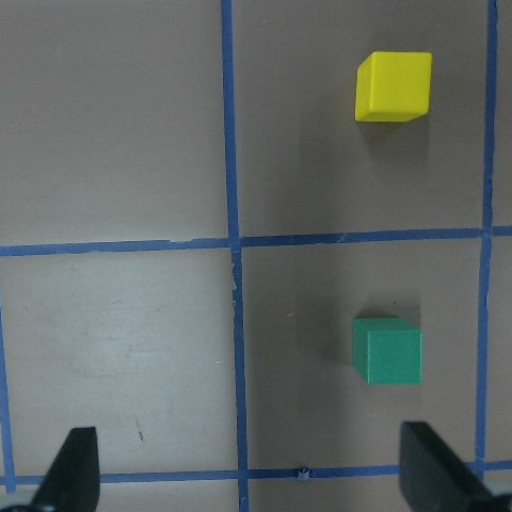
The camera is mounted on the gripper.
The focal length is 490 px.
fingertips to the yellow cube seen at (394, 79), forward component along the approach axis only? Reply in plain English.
Looking down the gripper's axis, the fingertips are behind the yellow cube seen at (394, 79) by 27.3 centimetres.
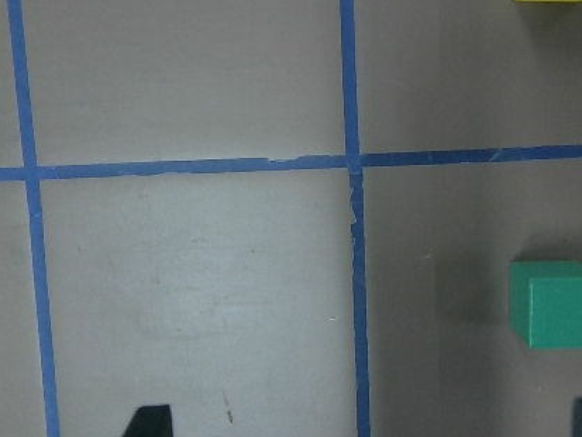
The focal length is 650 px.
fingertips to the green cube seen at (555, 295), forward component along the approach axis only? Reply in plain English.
Looking down the gripper's axis, the fingertips are behind the green cube seen at (555, 295) by 27.9 centimetres.
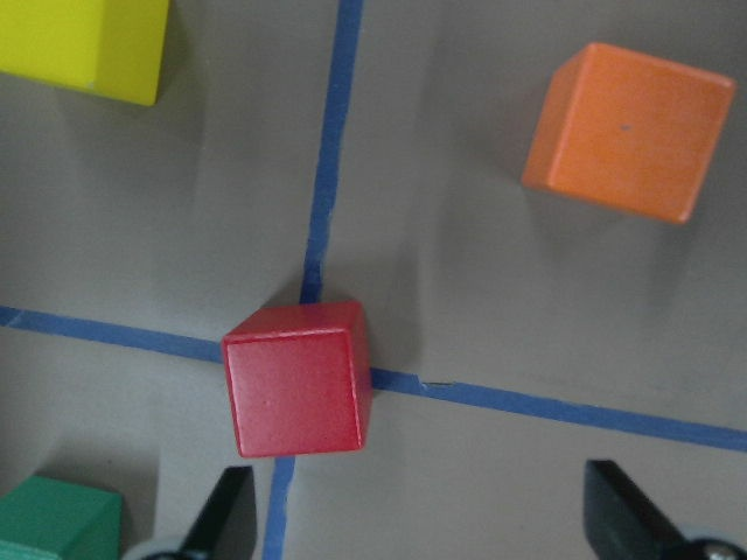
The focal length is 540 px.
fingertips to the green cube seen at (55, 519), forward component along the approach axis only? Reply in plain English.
Looking down the gripper's axis, the fingertips are behind the green cube seen at (55, 519) by 7.9 centimetres.
